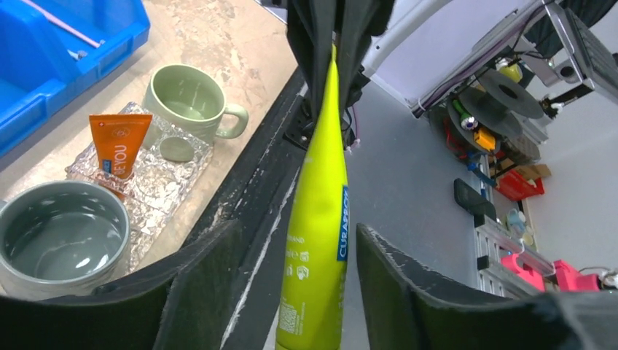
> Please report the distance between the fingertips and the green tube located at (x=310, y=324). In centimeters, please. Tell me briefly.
Looks like 4.2 centimeters.
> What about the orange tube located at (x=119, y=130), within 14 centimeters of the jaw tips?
No
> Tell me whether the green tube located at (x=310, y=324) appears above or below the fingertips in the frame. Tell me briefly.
In the frame, the green tube located at (x=310, y=324) is below the fingertips.
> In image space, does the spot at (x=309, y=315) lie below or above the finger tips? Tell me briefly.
In the image, the spot at (x=309, y=315) is below the finger tips.
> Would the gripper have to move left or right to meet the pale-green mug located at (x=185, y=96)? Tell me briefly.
Left for the pale-green mug located at (x=185, y=96).
